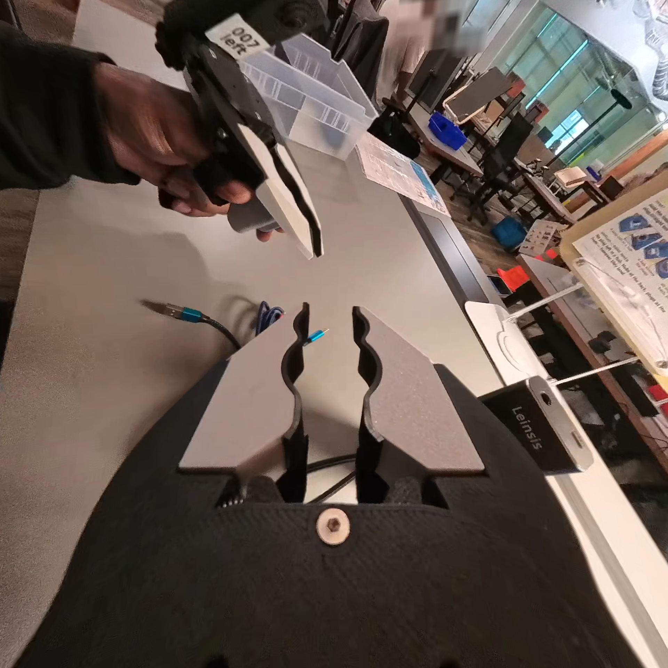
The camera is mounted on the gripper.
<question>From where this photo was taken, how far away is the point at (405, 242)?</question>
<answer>54.5 cm.</answer>
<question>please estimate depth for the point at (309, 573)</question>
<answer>4.5 cm.</answer>
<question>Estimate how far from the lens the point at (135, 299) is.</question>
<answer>23.8 cm.</answer>
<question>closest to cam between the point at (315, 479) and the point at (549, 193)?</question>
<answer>The point at (315, 479).</answer>
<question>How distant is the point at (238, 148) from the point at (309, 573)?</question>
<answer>22.7 cm.</answer>
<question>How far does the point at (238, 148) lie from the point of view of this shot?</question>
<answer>18.9 cm.</answer>
